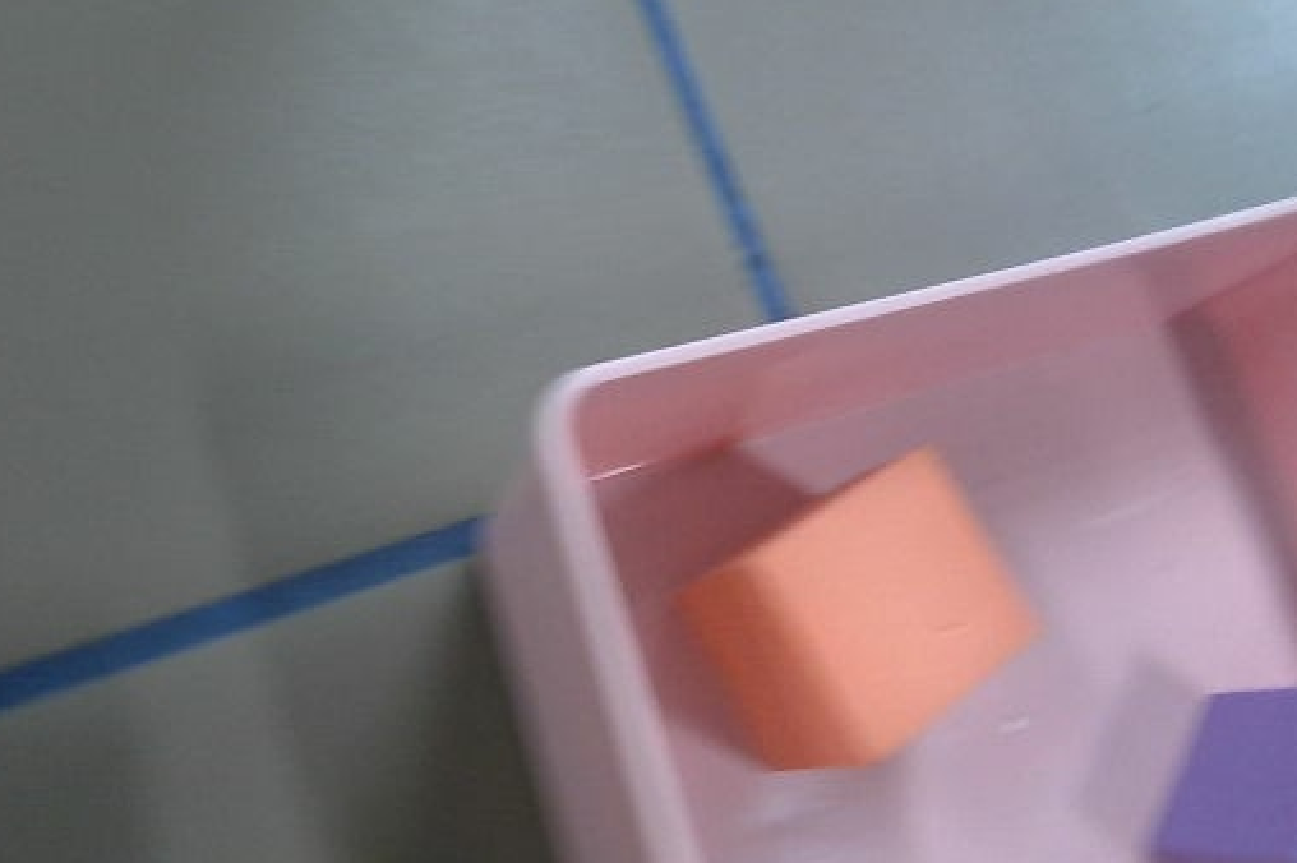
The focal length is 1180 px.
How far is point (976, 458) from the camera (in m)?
0.39
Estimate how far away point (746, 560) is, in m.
0.30
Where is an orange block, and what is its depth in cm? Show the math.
Pixel: (879, 606)
Edge pixels: (735, 701), (992, 543)
Size in pixels = sqrt((992 - 735)**2 + (701 - 543)**2) = 302 px
Physical size ~ 8.2 cm
Depth = focal length * physical size / size in pixels = 1180 * 8.2 / 302 = 32.0 cm
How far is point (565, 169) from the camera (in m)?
0.38
